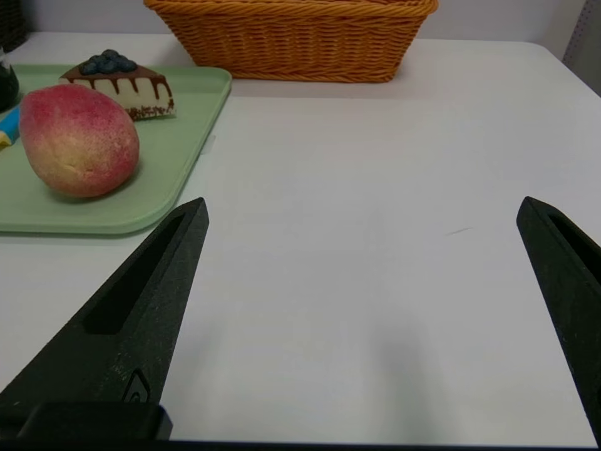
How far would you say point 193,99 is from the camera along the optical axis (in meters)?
0.426

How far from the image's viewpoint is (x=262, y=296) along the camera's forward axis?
9.29 inches

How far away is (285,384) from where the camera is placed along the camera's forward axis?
0.195 m

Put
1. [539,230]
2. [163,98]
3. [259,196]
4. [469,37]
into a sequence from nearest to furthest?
1. [539,230]
2. [259,196]
3. [163,98]
4. [469,37]

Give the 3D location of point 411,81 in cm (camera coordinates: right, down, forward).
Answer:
(12.8, -16.6, 45.9)

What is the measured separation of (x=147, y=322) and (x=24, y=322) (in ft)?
0.635

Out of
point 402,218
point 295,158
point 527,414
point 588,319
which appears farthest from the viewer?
point 295,158

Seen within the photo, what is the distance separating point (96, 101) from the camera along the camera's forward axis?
0.918ft

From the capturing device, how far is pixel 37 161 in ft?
0.884

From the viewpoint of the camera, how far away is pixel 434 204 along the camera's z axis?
293 millimetres

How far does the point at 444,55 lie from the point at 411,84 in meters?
0.114

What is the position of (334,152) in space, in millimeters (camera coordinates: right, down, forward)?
(30, -63, 350)

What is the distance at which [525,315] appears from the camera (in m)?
0.217

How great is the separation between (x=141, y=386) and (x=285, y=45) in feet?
1.356

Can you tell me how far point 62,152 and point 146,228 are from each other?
6.9 cm

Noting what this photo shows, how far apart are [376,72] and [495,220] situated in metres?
0.239

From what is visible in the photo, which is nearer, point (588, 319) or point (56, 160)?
point (588, 319)

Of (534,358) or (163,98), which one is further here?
(163,98)

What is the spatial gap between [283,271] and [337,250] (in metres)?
0.038

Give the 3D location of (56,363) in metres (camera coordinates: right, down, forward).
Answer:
(-0.040, 0.023, 0.069)

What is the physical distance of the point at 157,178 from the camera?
1.061ft

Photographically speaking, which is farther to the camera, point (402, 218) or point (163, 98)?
point (163, 98)

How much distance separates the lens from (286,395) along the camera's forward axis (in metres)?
0.191
